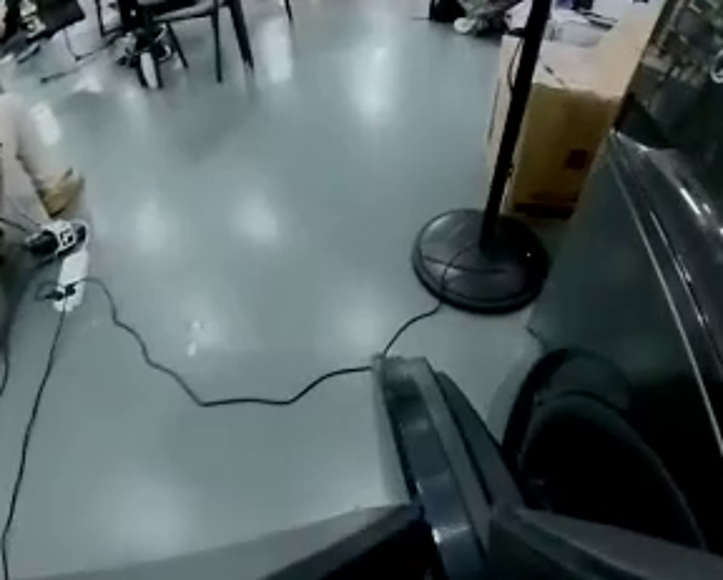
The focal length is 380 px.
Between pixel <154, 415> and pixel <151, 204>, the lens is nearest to pixel <154, 415>.
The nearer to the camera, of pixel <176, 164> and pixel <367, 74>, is pixel <176, 164>.
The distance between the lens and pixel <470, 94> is 188 cm.
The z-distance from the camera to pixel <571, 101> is 85 cm.
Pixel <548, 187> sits 107 cm from the camera.
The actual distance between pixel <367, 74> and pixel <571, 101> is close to 153 cm.
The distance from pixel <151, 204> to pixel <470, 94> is 160 cm.
